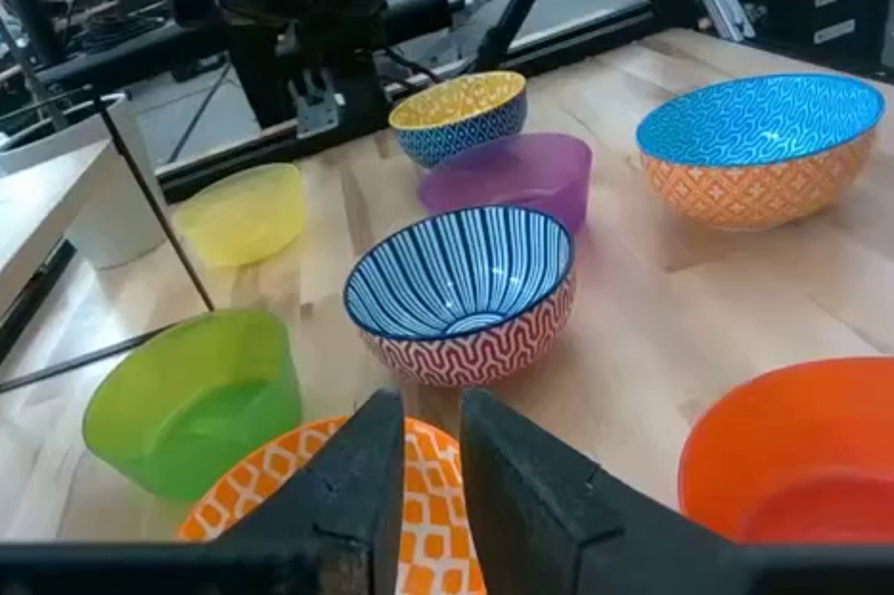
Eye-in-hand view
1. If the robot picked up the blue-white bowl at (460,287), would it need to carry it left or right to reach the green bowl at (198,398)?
Left
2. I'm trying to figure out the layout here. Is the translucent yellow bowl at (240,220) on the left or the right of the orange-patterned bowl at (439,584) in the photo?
Left
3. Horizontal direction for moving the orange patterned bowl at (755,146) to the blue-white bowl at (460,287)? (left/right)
Left
